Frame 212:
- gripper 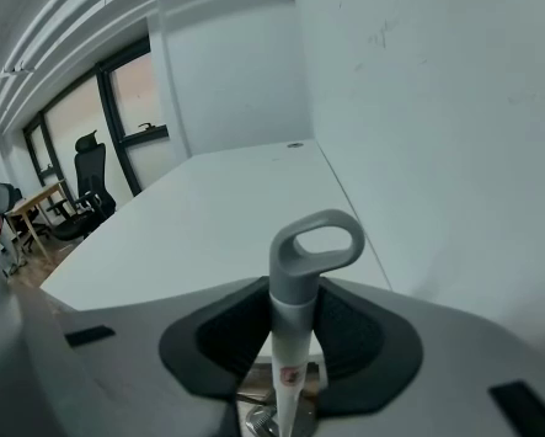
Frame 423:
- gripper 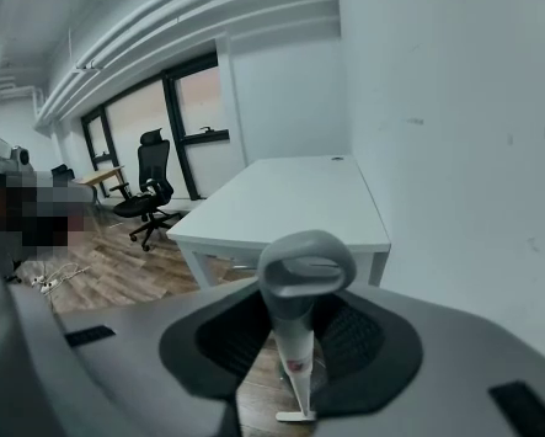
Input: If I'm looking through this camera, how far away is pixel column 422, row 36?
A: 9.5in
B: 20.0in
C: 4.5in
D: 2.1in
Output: C
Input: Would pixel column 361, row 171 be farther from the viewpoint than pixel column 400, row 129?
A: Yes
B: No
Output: A
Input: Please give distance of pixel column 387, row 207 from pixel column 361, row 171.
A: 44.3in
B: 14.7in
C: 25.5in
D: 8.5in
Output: B
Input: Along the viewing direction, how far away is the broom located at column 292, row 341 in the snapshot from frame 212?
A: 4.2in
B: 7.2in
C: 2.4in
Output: A
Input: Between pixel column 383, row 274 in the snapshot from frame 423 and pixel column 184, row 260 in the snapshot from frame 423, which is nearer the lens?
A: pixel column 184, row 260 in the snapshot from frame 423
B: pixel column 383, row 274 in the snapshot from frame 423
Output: B
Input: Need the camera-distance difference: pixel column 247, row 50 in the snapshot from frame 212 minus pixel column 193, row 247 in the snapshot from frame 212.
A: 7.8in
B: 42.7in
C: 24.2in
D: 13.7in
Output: C
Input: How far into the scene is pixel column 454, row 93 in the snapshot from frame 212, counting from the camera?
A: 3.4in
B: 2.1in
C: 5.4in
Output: B
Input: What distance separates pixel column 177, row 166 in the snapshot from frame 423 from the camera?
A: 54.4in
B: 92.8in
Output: B
